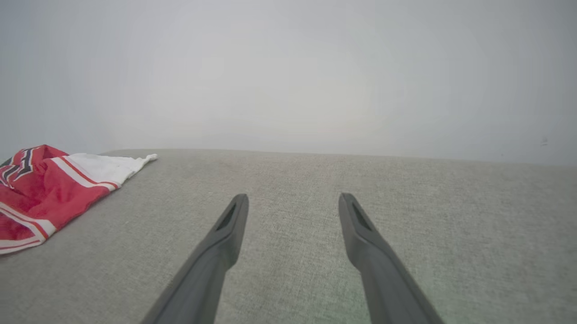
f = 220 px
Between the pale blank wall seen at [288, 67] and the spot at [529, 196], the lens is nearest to the spot at [529, 196].
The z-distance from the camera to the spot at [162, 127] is 579 millimetres.
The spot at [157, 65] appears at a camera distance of 484 millimetres.
